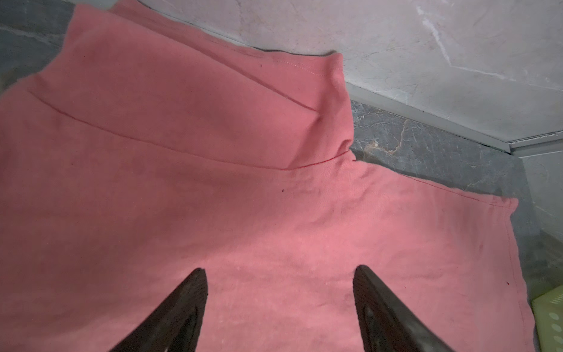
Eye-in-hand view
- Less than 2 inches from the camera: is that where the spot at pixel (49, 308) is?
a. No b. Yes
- a
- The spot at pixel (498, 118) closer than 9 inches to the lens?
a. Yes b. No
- b
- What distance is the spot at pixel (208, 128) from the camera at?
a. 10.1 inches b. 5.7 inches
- b
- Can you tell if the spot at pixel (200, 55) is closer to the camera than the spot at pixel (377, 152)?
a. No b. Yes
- b
